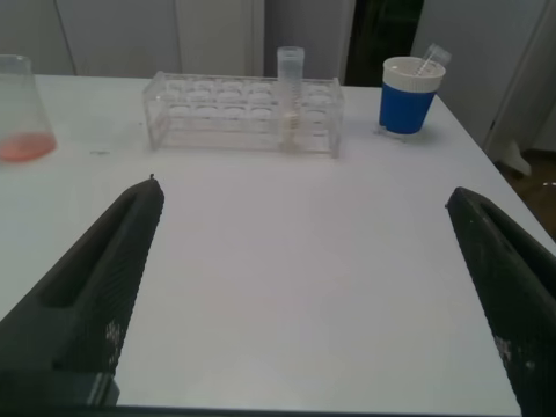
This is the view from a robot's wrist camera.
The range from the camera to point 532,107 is 163.2 centimeters.
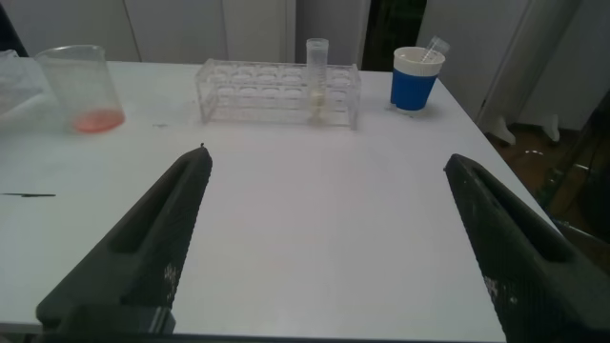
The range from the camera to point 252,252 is 29.9 centimeters.
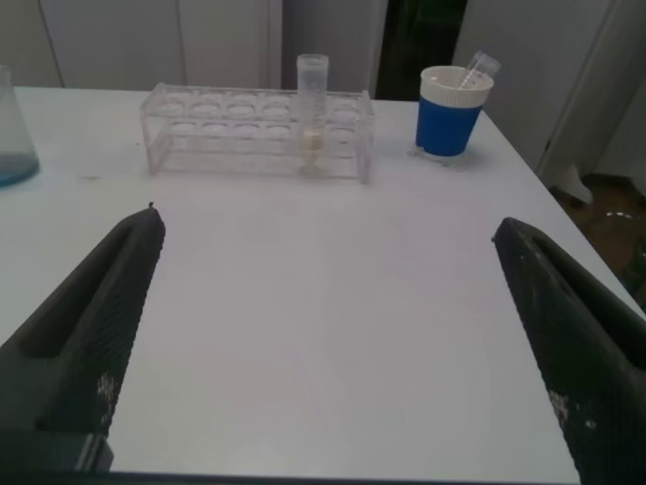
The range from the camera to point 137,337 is 30.0 centimeters.
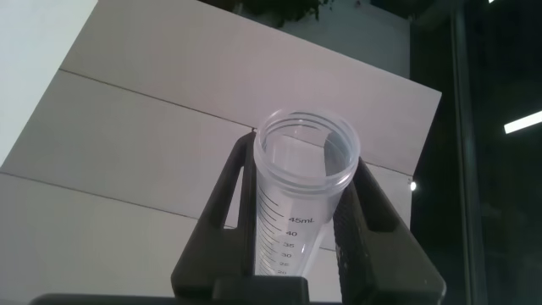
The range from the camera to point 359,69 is 118.9 centimeters.
